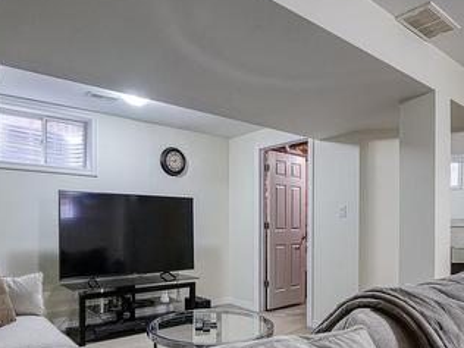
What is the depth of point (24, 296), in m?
2.496
